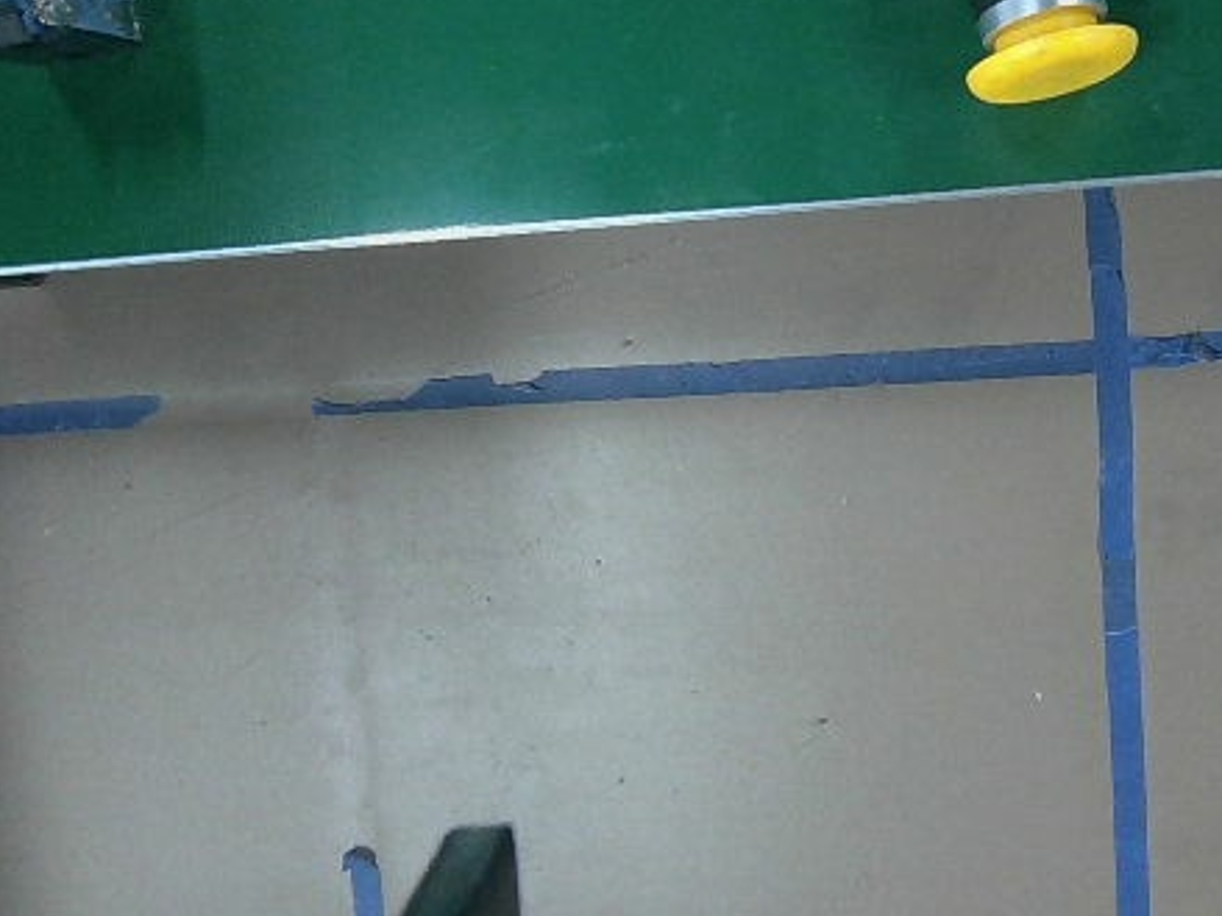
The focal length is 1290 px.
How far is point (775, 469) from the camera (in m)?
0.396
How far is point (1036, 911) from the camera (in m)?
0.403
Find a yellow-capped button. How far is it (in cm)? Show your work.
Position in the image: (1053, 54)
Edge pixels: (971, 74), (1133, 33)
Size in the image = √((1133 − 971)² + (74 − 33)²) = 167 px
True size ≈ 3.6 cm
Distance from the camera = focal length × true size / size in the image = 1290 × 3.6 / 167 = 27.8 cm
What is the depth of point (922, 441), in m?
0.391
